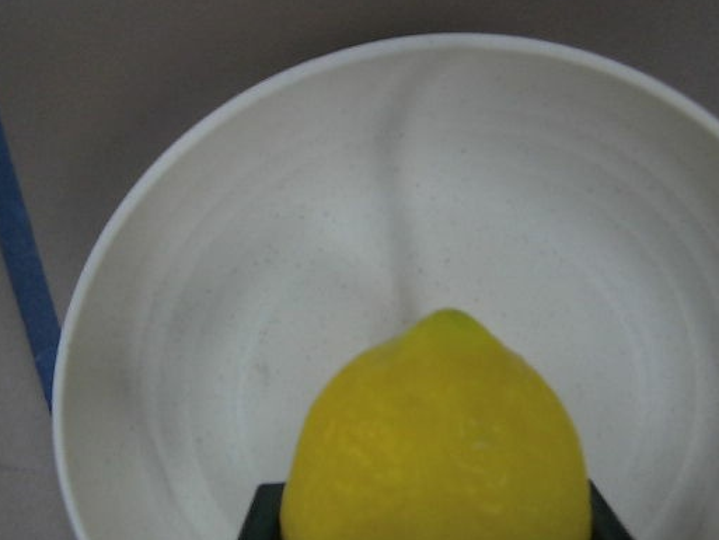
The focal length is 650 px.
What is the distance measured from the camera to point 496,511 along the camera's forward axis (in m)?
0.131

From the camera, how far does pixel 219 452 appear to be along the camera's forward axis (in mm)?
190

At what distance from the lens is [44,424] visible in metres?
0.195

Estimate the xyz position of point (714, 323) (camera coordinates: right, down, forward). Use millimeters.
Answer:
(94, 14, 171)

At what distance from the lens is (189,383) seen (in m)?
0.184

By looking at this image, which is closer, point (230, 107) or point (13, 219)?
point (230, 107)

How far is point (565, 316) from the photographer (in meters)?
0.178

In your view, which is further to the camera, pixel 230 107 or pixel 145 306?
pixel 145 306

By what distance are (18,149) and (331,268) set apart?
0.089 meters

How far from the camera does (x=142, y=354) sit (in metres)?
0.178

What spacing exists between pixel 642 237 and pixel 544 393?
5.1 centimetres

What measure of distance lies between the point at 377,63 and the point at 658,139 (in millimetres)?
69

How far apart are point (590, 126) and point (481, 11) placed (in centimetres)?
4.0

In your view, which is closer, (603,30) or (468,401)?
(468,401)

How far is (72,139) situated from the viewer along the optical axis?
175mm

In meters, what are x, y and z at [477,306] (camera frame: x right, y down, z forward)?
(0.032, 0.010, 0.179)

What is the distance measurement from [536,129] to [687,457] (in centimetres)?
10.4

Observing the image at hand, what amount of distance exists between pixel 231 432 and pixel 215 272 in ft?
0.157

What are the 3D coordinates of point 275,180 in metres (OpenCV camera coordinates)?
(-0.022, -0.023, 0.168)

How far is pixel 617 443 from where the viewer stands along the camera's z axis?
7.30 inches

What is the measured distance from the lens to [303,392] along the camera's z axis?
0.186 m
